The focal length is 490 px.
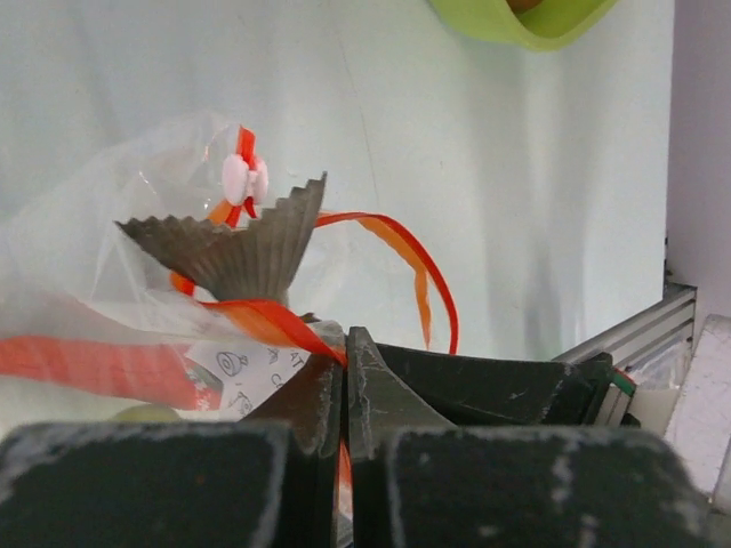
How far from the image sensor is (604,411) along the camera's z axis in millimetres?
136

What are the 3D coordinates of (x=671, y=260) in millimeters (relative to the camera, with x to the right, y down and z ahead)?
(436, -19, 709)

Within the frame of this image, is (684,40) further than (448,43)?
Yes

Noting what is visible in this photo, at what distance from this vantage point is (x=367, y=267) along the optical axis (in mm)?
383

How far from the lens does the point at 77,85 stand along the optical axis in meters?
0.26

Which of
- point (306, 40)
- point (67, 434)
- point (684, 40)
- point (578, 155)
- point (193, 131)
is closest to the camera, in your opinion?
point (67, 434)

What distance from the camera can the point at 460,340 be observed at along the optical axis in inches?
17.90

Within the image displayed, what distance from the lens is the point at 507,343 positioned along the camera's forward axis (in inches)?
19.44

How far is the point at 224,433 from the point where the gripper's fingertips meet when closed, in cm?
11.6

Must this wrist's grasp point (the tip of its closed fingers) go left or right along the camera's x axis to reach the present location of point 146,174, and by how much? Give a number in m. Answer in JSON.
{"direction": "left", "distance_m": 0.123}

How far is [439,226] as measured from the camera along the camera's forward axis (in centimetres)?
41.5

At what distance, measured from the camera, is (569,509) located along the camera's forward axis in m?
0.03

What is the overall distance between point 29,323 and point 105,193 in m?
0.08

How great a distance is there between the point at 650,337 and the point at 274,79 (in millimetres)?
581

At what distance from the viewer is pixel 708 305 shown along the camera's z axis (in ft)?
2.25

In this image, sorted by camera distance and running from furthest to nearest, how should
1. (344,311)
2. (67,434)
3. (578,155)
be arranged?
(578,155) > (344,311) > (67,434)

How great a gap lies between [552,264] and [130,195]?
1.319ft

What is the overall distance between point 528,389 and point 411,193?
0.27 meters

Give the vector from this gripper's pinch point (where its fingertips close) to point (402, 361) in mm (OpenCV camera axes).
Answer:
(18, 11, 24)

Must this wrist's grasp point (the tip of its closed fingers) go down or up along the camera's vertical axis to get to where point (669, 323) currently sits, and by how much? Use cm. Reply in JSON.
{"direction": "down", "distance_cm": 4.8}

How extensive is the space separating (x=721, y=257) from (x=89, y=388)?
2.430 ft

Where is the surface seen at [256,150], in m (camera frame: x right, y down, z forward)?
(-0.071, -0.080, 0.317)

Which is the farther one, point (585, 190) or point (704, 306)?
point (704, 306)

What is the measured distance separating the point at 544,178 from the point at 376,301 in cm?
21.9

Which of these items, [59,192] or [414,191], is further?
[414,191]

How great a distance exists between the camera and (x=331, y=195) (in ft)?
1.16

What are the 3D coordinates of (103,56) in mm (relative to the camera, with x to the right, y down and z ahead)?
(-142, -118, 261)
